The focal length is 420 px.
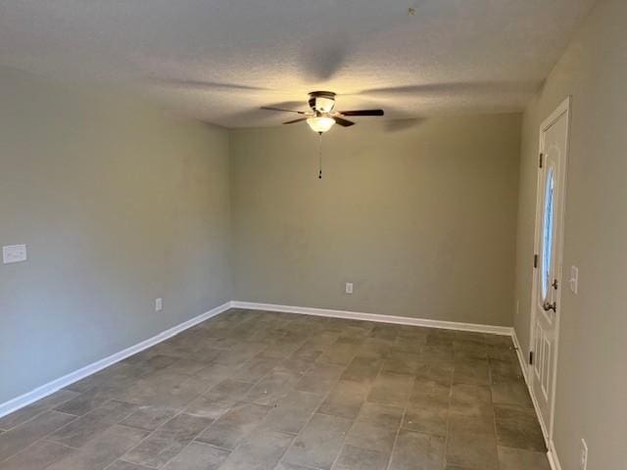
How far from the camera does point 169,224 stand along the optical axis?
4.47 meters

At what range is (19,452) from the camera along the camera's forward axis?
2484 mm

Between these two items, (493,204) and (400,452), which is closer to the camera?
(400,452)

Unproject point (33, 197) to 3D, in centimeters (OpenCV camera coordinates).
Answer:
(-202, -27, 306)

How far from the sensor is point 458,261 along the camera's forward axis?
4742 mm

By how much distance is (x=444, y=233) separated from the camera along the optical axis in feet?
15.6

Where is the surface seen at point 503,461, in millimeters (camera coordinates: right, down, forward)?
(1086, 1299, 2426)

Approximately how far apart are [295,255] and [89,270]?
8.08 feet

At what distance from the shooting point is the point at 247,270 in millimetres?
5625

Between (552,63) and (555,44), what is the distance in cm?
35

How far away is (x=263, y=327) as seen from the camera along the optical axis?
4.86m

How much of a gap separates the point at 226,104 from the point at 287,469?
3.06 metres

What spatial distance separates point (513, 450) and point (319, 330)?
8.26 feet

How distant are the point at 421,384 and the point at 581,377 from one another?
1.64m

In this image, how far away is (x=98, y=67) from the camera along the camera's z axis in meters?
2.89

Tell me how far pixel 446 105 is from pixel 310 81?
1.54 metres

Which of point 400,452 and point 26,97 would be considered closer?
point 400,452

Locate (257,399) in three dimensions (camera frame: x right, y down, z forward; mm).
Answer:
(-420, 1231, 3158)

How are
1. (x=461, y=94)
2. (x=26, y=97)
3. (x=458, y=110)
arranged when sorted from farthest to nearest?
(x=458, y=110)
(x=461, y=94)
(x=26, y=97)

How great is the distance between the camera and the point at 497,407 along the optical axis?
304 centimetres

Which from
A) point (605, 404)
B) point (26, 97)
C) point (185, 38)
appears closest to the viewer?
point (605, 404)

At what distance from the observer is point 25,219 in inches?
119

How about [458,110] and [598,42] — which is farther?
[458,110]
